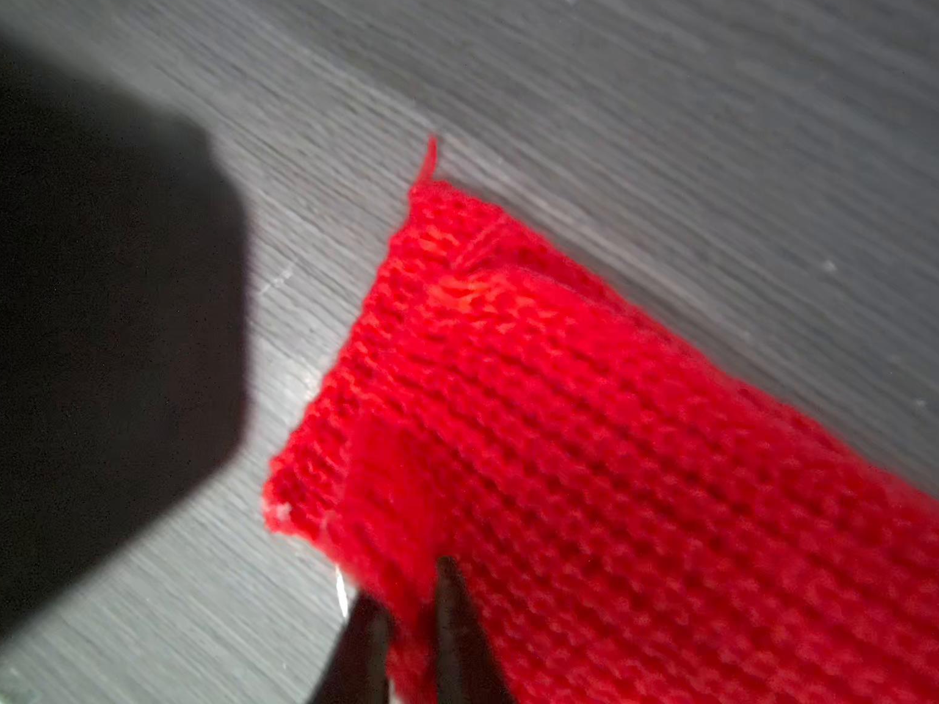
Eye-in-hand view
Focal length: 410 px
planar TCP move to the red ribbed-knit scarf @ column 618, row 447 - right: 36 mm; up: 35 mm
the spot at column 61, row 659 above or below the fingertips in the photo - below
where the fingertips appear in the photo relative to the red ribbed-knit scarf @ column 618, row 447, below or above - below
